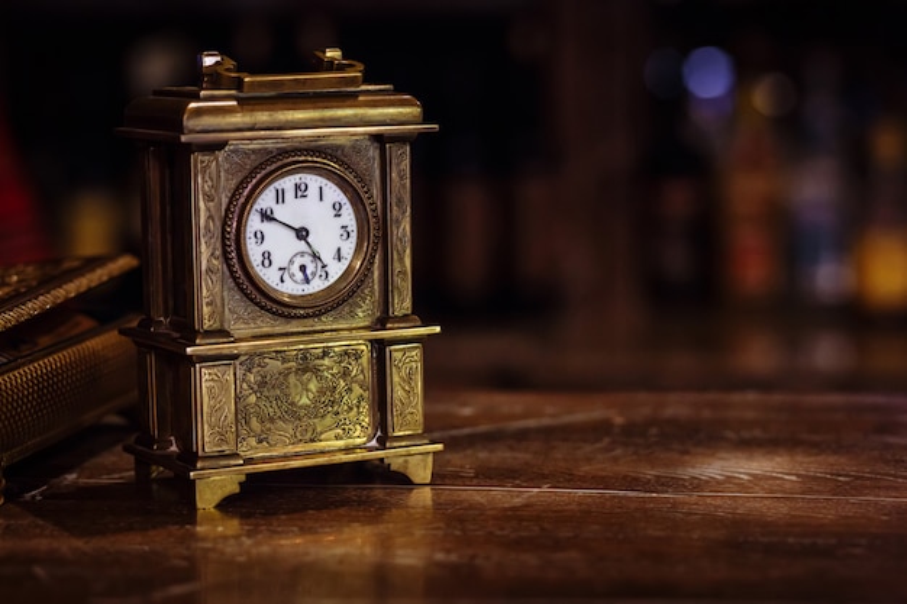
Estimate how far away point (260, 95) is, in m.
0.87
